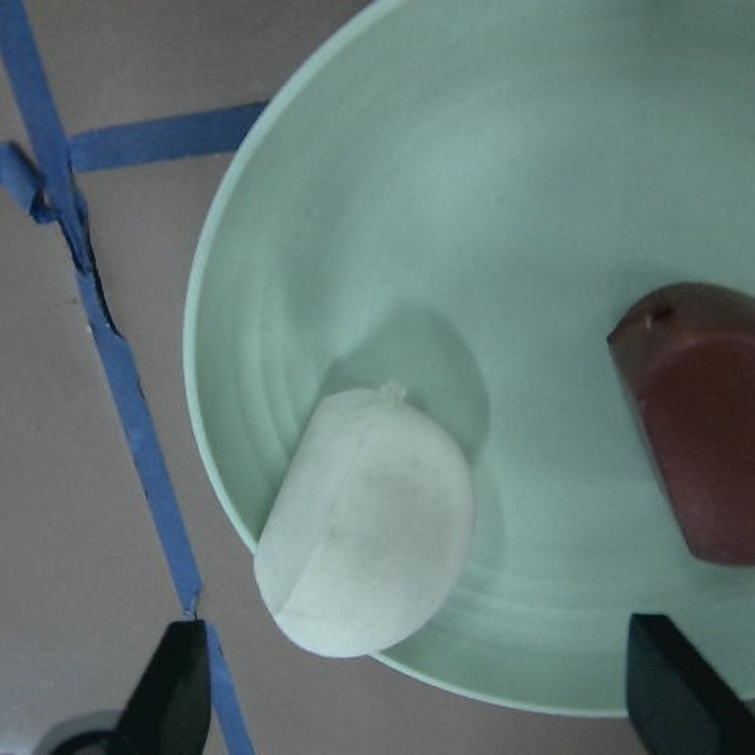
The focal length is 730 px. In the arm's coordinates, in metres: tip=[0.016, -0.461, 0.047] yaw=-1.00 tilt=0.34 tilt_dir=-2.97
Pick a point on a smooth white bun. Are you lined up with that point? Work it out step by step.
Smooth white bun: pixel (368, 529)
Where the gripper would land: (416, 602)
Offset right in the image ≈ -0.011 m
Offset up in the image ≈ 0.019 m
Image right, in the arm's axes = (cos(yaw), sin(yaw)) = (cos(-1.00), sin(-1.00)) = (0.540, -0.841)
Image up, in the arm's axes = (-sin(yaw), cos(yaw)) = (0.841, 0.540)
Move = offset right × image right + offset up × image up = -0.011 × (0.540, -0.841) + 0.019 × (0.841, 0.540) = (0.010, 0.020) m
Goal = tip + move = (0.016, -0.461) + (0.010, 0.020) = (0.026, -0.441) m
Distance to move = √(0.010² + 0.020²) = 0.022 m
Lined up (within 0.02 m)? 0.022 ≥ 0.02, so no
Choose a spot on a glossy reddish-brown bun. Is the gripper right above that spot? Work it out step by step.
Glossy reddish-brown bun: pixel (736, 427)
Where the gripper would land: (416, 602)
Offset right in the image ≈ 0.064 m
Offset up in the image ≈ 0.048 m
Image right, in the arm's axes = (cos(yaw), sin(yaw)) = (cos(-1.00), sin(-1.00)) = (0.540, -0.841)
Image up, in the arm's axes = (-sin(yaw), cos(yaw)) = (0.841, 0.540)
Move = offset right × image right + offset up × image up = 0.064 × (0.540, -0.841) + 0.048 × (0.841, 0.540) = (0.075, -0.028) m
Goal = tip + move = (0.016, -0.461) + (0.075, -0.028) = (0.091, -0.489) m
Distance to move = √(0.075² + (-0.028)²) = 0.080 m
Lined up (within 0.02 m)? 0.080 ≥ 0.02, so no
